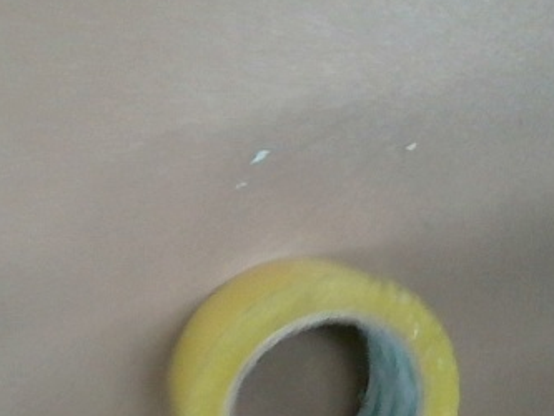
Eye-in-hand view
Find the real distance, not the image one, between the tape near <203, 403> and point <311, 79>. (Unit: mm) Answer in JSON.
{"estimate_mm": 138}
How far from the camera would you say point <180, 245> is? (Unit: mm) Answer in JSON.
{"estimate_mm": 261}
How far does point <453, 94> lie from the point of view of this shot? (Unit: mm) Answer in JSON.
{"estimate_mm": 289}
